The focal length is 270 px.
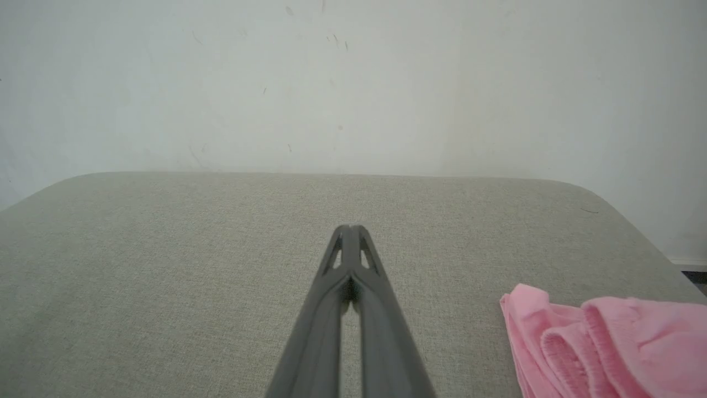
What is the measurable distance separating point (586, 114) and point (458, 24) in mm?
286

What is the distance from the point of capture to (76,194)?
1.585 ft

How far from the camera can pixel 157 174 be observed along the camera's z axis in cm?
54.4

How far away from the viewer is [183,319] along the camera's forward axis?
243mm

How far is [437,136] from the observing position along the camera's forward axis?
554 millimetres

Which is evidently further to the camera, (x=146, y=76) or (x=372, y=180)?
(x=146, y=76)

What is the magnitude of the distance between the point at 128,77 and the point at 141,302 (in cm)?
60.5

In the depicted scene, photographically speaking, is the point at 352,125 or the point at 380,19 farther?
the point at 352,125

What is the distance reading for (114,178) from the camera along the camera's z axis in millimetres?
542

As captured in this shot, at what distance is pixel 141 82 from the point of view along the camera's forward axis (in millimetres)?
599

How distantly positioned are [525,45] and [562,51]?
0.06 meters

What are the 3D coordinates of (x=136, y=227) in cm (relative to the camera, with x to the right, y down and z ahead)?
(-29.4, 1.2, 36.1)

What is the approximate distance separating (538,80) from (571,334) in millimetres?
465

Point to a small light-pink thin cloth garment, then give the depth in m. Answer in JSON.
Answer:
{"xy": [624, 342], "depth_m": 0.158}

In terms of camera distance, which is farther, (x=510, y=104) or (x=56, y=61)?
(x=56, y=61)

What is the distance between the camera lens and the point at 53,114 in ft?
2.28

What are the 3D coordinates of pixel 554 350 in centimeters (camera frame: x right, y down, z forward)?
(14.2, 9.3, 18.7)

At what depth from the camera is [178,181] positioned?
1.622ft
